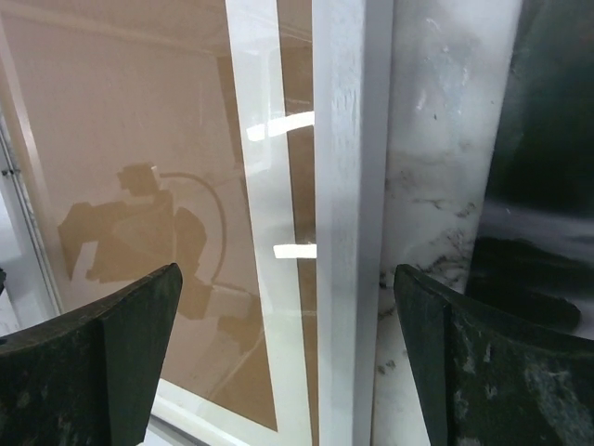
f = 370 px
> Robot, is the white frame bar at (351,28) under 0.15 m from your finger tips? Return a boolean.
True
